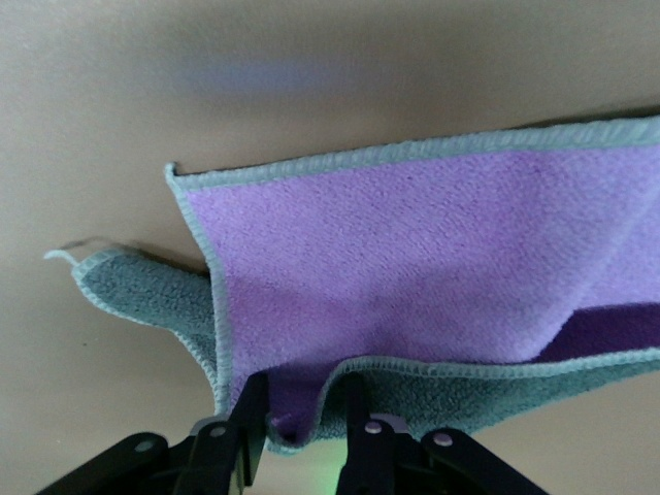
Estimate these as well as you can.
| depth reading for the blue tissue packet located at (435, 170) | no blue tissue packet visible |
| depth reading for point (356, 138) | 12.0cm |
| towel position in the image | (413, 278) |
